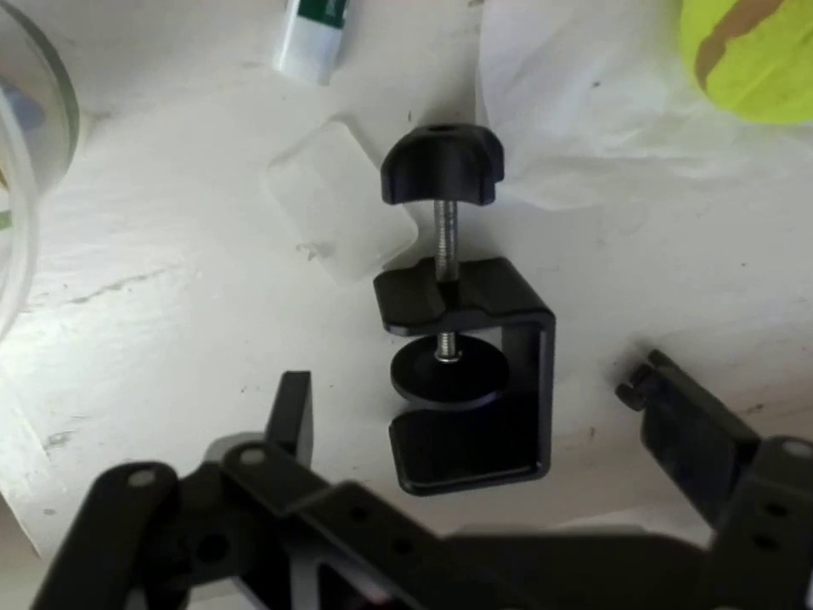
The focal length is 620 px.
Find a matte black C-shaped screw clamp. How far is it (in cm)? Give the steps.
Position in the image: (476, 387)
Opposite edges: (445, 125), (484, 486)
Apparent size = √((484 − 445)² + (486 − 125)²) = 363 px
Real size ≈ 12.0 cm
Depth = focal length × real size ÷ apparent size = 620 × 12.0 ÷ 363 = 20.5 cm
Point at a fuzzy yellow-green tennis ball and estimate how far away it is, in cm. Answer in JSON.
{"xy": [789, 56], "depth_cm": 15.6}
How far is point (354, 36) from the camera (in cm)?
19.3
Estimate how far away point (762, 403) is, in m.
0.273
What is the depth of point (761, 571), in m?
0.077
